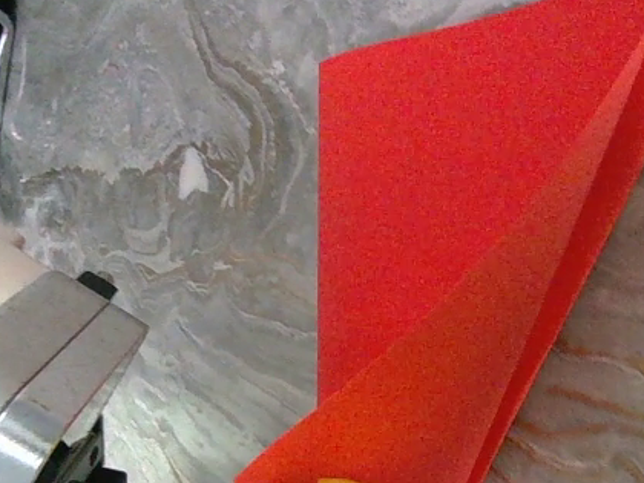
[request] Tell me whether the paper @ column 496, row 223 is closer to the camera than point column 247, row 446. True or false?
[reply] True.
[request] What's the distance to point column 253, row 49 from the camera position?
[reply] 18.1 cm.
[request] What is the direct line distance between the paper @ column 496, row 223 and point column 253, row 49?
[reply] 10.2 cm.
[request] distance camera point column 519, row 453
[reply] 11.0 cm.
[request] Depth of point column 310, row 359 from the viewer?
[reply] 15.8 cm.
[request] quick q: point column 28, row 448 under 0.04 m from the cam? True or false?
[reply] False.
